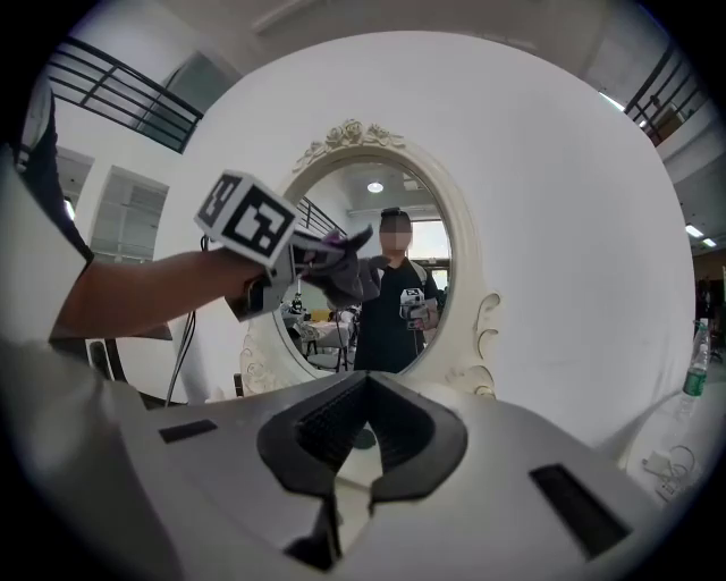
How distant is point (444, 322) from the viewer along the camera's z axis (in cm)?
28.0

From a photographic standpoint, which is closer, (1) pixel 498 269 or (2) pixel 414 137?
(1) pixel 498 269

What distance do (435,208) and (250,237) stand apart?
331mm

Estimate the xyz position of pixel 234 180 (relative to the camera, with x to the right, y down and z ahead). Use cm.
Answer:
(-11.4, -9.4, 11.2)

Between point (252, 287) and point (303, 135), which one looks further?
point (303, 135)

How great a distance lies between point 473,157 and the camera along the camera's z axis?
27.1 centimetres

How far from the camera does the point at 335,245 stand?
254 mm

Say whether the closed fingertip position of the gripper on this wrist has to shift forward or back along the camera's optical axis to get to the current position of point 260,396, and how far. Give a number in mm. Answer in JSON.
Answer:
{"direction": "back", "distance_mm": 42}

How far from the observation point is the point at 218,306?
46.8 cm

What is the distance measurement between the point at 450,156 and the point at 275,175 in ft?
1.52

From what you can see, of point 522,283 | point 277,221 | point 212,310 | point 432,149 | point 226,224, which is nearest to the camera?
point 226,224

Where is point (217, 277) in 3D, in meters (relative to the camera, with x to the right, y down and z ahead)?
(-0.172, -0.014, 0.162)

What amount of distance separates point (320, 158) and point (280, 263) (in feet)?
1.24

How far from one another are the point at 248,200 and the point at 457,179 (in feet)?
1.15

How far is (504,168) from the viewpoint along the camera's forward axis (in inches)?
9.99

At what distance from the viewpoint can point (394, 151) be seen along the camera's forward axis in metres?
0.32

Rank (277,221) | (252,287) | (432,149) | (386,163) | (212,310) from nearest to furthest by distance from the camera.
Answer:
(277,221) → (252,287) → (432,149) → (386,163) → (212,310)

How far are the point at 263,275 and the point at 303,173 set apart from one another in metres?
0.36

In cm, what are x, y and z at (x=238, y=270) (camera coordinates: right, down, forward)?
(-14.5, -2.1, 16.8)

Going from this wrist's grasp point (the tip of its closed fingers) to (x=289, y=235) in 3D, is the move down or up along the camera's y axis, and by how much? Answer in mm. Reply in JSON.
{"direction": "up", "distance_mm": 106}

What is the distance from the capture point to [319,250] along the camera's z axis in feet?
0.71

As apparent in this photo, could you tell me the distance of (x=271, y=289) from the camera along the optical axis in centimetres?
19.1

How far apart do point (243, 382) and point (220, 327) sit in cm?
20.2

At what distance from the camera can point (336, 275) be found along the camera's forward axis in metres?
0.27

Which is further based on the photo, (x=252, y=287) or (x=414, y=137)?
(x=414, y=137)

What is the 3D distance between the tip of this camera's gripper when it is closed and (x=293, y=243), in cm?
14.5

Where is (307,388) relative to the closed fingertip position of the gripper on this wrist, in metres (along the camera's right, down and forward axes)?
(-0.023, -0.001, -0.027)
